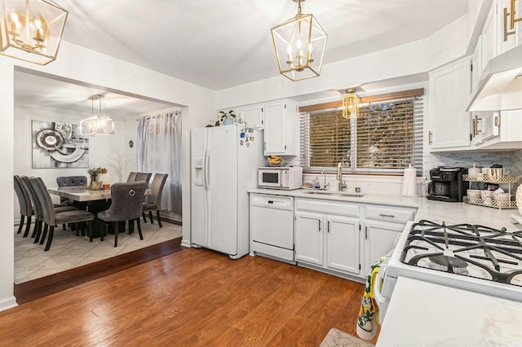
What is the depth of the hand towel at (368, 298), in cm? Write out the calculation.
Opposite edges: (381, 256), (365, 340)
Physical size ≈ 36.7 cm
Size in the image = √((381 − 365)² + (340 − 256)²) = 86 px
Focal length ≈ 260 px
Distance from the camera = focal length × physical size ÷ size in the image = 260 × 36.7 ÷ 86 = 111.0 cm
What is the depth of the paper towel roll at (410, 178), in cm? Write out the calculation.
Opposite edges: (409, 164), (409, 196)
Physical size ≈ 34.2 cm
Size in the image = 196 − 164 = 32 px
Distance from the camera = focal length × physical size ÷ size in the image = 260 × 34.2 ÷ 32 = 277.9 cm
